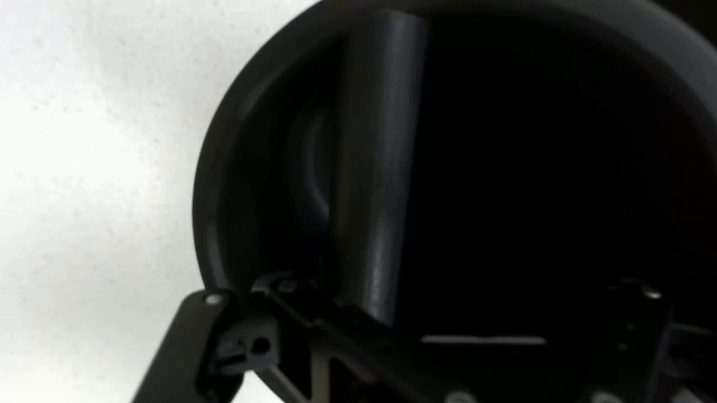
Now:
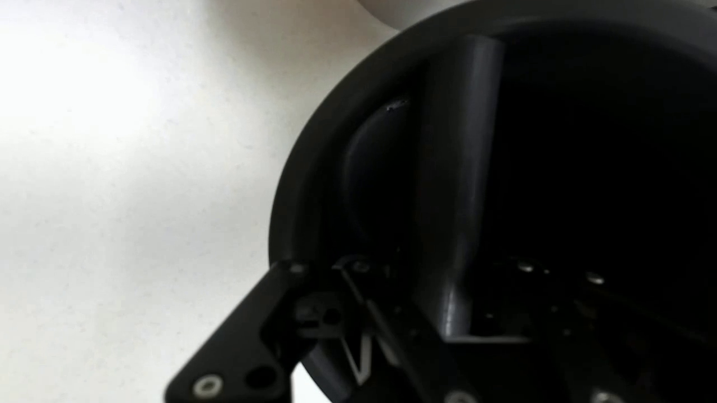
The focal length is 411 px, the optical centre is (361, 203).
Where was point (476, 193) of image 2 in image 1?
moved
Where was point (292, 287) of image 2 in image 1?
on the gripper
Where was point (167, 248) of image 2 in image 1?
out of view
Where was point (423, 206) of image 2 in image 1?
moved
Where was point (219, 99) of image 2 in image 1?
hidden
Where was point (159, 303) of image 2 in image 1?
out of view
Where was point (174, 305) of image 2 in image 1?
out of view
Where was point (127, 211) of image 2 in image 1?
out of view
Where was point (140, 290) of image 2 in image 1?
out of view
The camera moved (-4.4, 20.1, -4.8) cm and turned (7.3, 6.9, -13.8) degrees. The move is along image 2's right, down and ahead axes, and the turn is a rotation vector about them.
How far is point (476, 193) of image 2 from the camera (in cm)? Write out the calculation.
In image 1: it moved, so can't triangulate
Estimated depth: about 13.0 cm
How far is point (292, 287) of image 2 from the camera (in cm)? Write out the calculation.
In image 1: it moves with the camera, so can't triangulate
Estimated depth: about 11.3 cm
